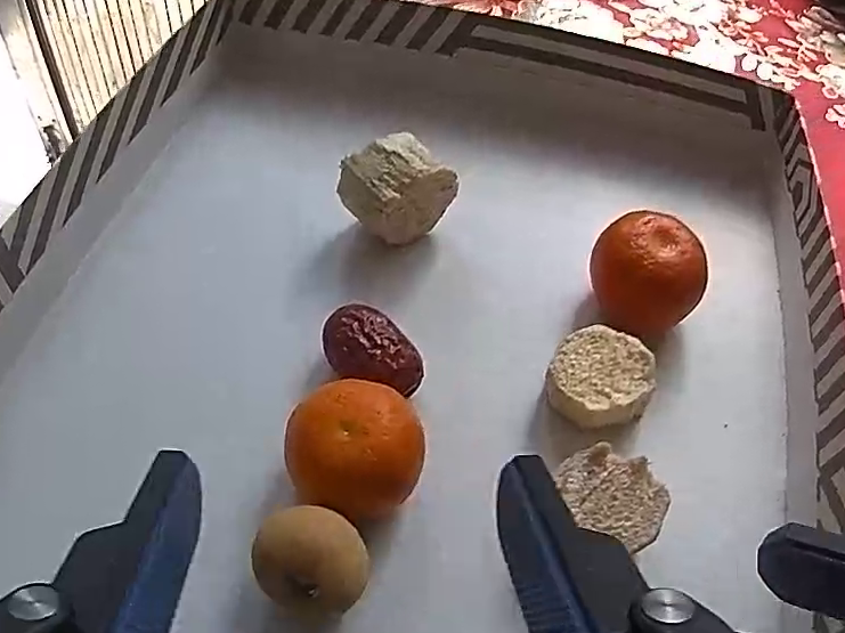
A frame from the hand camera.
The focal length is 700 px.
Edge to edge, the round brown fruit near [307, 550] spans 2.4 centimetres.
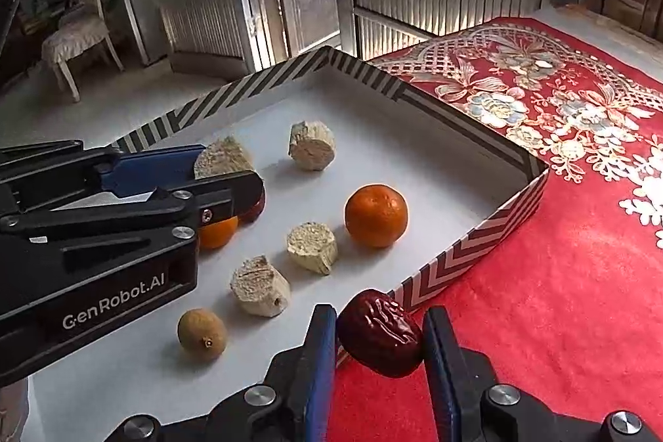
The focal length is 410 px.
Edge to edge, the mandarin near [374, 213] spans 3.3 centimetres.
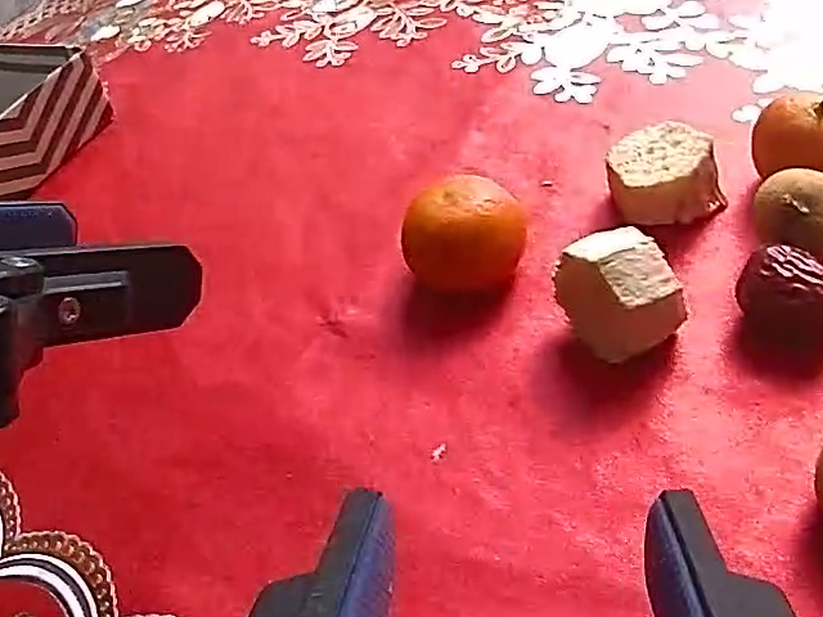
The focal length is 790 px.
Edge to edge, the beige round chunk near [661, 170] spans 2.9 centimetres.
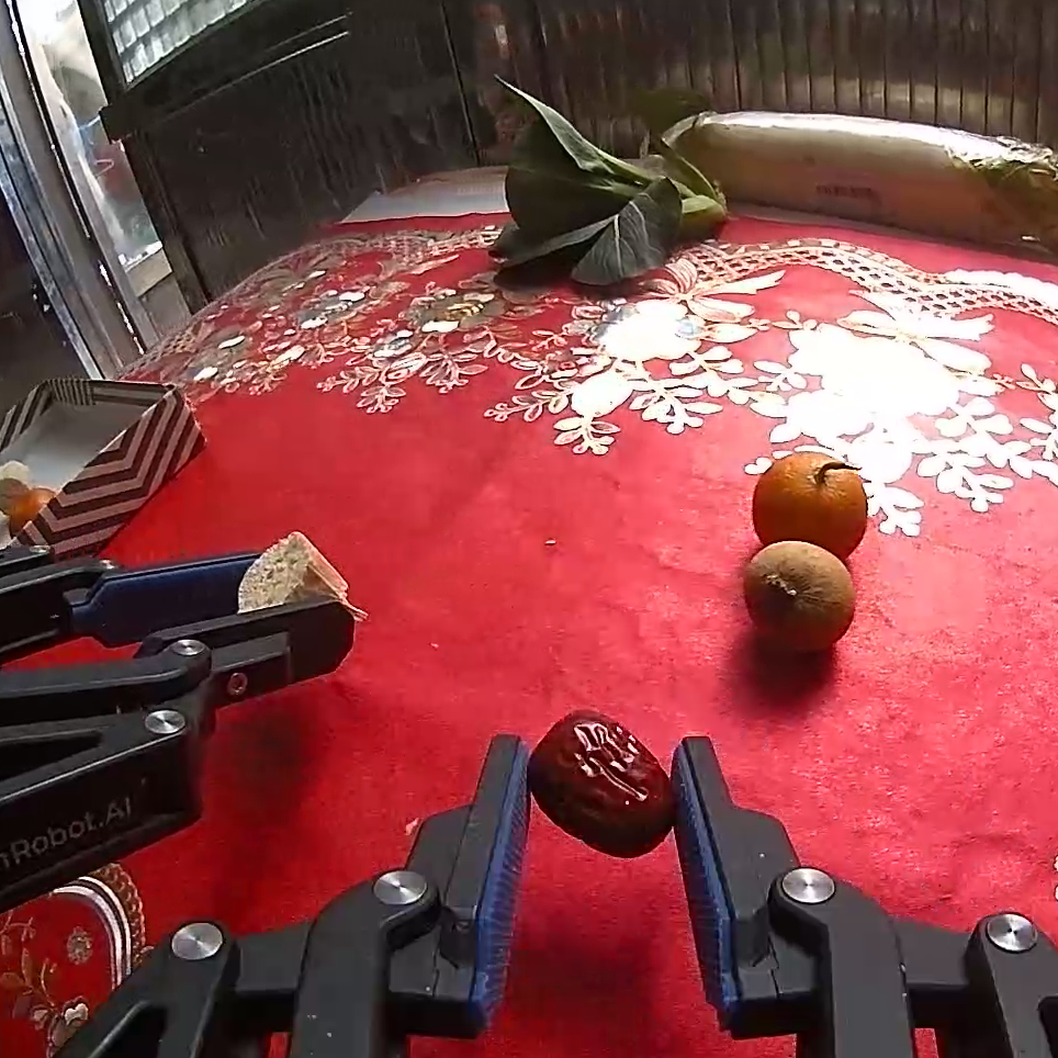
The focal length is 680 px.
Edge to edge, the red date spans 2.7 centimetres.
